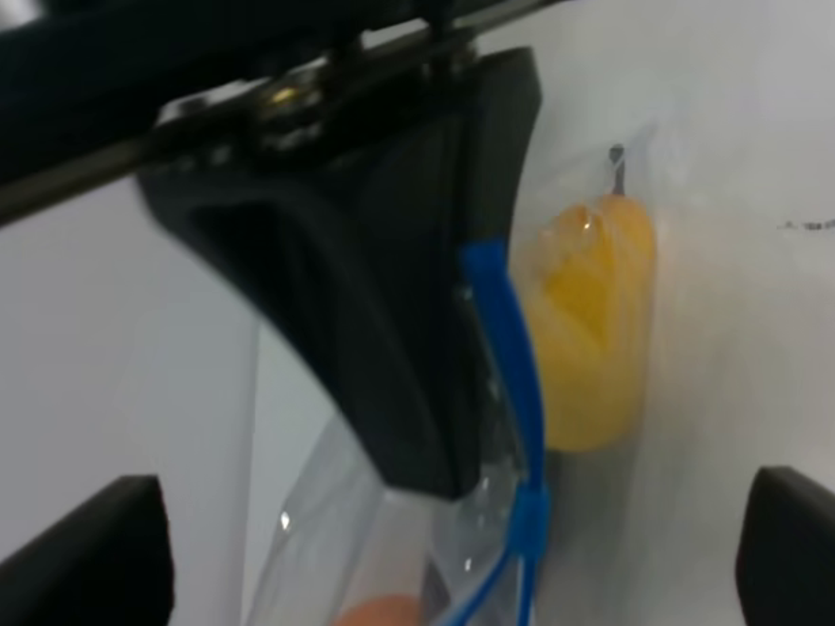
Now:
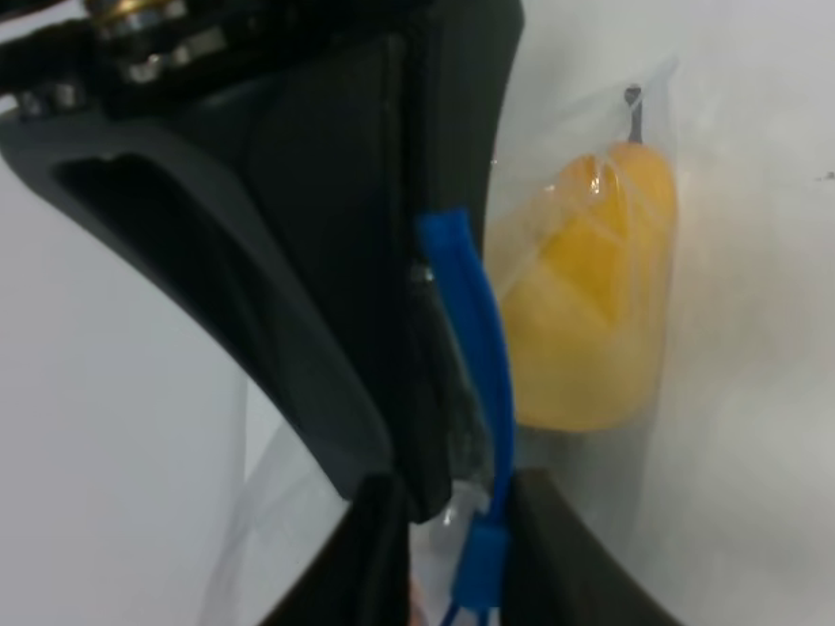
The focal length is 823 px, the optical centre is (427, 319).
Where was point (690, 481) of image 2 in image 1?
[670, 497]
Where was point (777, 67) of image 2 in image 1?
[742, 131]
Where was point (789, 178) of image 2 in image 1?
[754, 227]
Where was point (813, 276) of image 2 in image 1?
[776, 313]
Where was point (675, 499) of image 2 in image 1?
[657, 513]
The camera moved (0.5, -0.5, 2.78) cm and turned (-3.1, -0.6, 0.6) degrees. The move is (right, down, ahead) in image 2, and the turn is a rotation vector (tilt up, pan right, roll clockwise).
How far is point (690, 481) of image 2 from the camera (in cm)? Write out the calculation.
In image 1: (670, 497)
Lens distortion: small
With the camera's turn undone = (670, 497) rotated by (3.1, 0.6, -0.6) degrees = (679, 449)
Parallax in y = 449 - 481 = -32 px
Pixels from centre = 449 - 319 = 130 px
Depth = (focal length · move down - pixels from centre · move ahead) / parallax = (823 · (-0.5) - 130 · 2.78) / (-32) = (-411.5 - 361.4) / (-32) = -772.9 / (-32) = 24.2 cm
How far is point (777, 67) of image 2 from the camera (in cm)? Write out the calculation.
In image 1: (742, 131)
Lens distortion: small
With the camera's turn undone = (742, 131) rotated by (3.1, 0.6, -0.6) degrees = (754, 79)
Parallax in x = 754 - 777 = -23 px
Pixels from centre = 754 - 427 = 327 px
Depth = (focal length · move right - pixels from centre · move ahead) / parallax = (823 · 0.5 - 327 · 2.78) / (-23) = (411.5 - 909.06) / (-23) = -497.56 / (-23) = 21.6 cm
